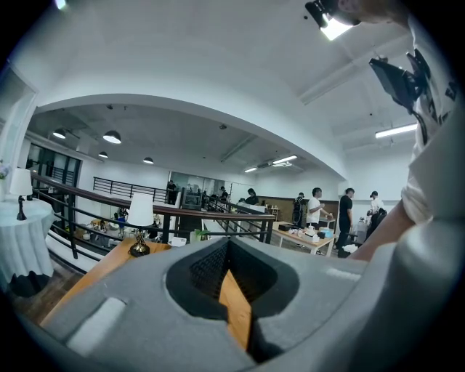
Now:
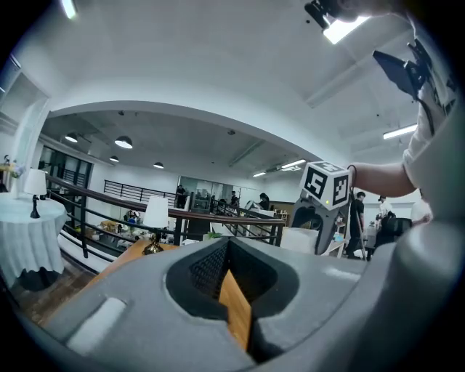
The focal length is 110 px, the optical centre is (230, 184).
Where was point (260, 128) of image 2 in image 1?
[252, 122]
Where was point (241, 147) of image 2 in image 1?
[233, 143]
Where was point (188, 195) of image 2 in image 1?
[179, 191]
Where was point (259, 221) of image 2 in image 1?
[250, 216]
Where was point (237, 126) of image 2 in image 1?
[230, 120]
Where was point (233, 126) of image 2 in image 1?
[225, 121]
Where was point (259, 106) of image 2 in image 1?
[251, 100]
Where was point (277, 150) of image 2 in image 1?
[268, 146]
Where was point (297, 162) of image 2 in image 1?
[288, 158]
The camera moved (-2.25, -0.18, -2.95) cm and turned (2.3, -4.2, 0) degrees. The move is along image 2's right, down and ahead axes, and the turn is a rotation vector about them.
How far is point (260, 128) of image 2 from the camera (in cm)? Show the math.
Match in image 1: (252, 122)
Lens distortion: too large to triangulate
Depth by eye ~ 137.2 cm
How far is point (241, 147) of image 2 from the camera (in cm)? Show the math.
Match in image 1: (233, 143)
Lens distortion: small
Corrected for the turn = (233, 143) rotated by (-2.3, 4.2, 0) degrees = (241, 148)
Parallax in y = 148 - 147 = 1 px, too small to triangulate
Depth by eye ~ 465.8 cm
